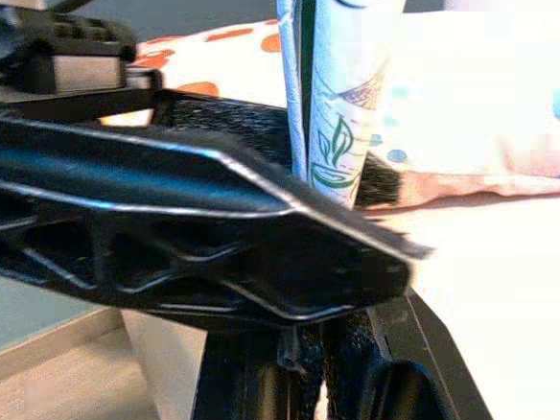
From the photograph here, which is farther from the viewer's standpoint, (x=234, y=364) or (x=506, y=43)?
(x=506, y=43)

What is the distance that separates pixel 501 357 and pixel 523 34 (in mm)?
296

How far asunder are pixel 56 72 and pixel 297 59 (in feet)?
0.211

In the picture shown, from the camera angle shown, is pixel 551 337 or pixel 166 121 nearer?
pixel 166 121

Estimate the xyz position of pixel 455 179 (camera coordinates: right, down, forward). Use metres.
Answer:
(0.148, -0.025, 0.332)

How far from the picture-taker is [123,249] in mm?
57

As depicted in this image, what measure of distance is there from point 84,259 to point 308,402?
0.044 meters

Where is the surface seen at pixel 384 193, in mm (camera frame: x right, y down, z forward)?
(26, -4, 97)

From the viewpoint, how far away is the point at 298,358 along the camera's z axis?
0.211 ft

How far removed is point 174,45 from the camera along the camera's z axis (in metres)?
0.418

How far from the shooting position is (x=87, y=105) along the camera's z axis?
0.332 feet

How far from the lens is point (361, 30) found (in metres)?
0.053

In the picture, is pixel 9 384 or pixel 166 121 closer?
pixel 166 121

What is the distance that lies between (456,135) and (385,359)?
30.0cm

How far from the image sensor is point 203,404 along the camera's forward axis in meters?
0.060

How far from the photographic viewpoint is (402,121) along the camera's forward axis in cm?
32.1

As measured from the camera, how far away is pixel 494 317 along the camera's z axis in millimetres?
263

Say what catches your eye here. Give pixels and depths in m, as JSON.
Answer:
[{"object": "packet", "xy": [341, 87], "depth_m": 0.058}]
